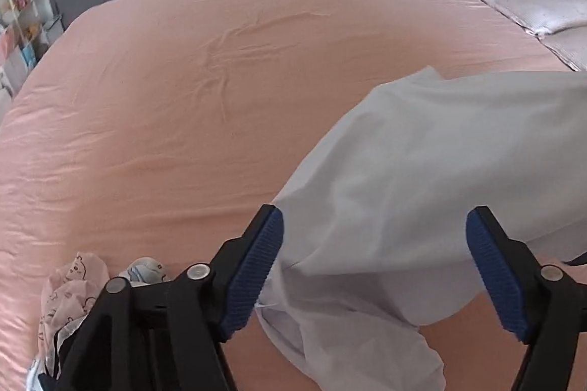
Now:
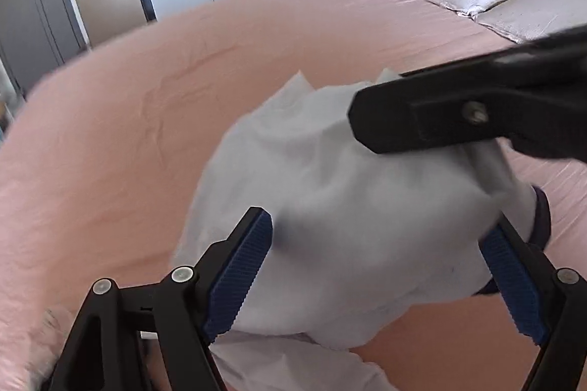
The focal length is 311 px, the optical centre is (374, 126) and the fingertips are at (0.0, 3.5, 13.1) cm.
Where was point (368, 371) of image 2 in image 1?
[430, 357]
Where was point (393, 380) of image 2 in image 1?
[446, 368]
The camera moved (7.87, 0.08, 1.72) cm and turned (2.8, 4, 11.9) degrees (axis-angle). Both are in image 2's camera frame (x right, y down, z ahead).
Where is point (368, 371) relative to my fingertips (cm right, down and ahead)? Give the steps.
Match in image 1: (430, 357)
Lens distortion: too large to triangulate
Depth by eye ≈ 19.7 cm
Right of the camera ≈ -0.5 cm
Down from the camera ≈ 20.0 cm
Offset = (right, down, depth) − fingertips = (-0.5, 20.0, 19.7) − (0.0, 3.5, 13.1) = (-0.5, 16.5, 6.6) cm
Between the fingers? no
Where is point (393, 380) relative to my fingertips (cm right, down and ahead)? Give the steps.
Match in image 1: (446, 368)
Lens distortion: too large to triangulate
Depth by eye ≈ 20.0 cm
Right of the camera ≈ 1.6 cm
Down from the camera ≈ 21.6 cm
Offset = (right, down, depth) − fingertips = (1.6, 21.6, 20.0) − (0.0, 3.5, 13.1) = (1.6, 18.1, 6.9) cm
Between the fingers? no
